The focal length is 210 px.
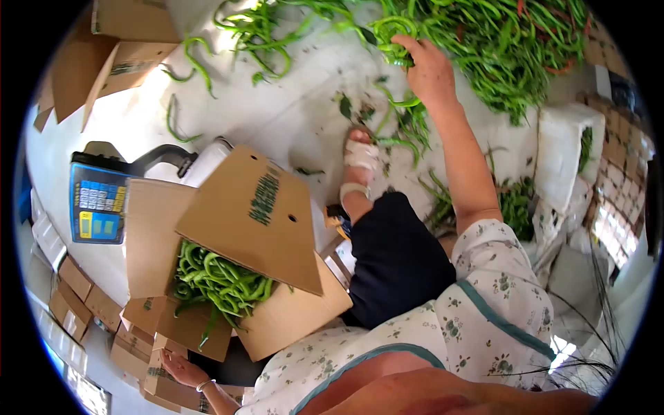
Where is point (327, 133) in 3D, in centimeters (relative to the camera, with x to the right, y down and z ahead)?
(-3.2, -19.7, 52.2)

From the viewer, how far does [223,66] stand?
0.36 meters

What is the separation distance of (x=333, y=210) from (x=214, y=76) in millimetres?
507

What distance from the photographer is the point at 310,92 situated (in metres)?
0.46

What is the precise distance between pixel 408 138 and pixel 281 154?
350 millimetres

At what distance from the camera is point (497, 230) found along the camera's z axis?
8.09 inches

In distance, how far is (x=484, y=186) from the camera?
0.27 metres

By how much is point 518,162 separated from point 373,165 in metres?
0.70

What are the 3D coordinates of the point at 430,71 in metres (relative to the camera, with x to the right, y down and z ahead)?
(0.120, -0.184, 0.219)

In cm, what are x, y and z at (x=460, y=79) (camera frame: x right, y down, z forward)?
(35.9, -38.9, 46.8)

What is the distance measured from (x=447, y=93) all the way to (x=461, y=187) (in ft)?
0.46

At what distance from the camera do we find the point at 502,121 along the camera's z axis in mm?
552

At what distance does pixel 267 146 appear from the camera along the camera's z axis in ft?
1.66

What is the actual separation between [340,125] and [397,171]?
0.23m

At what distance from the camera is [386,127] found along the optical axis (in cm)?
53.2

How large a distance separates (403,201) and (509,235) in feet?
0.55

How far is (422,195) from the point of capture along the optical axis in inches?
26.31

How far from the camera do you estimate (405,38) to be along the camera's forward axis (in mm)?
217
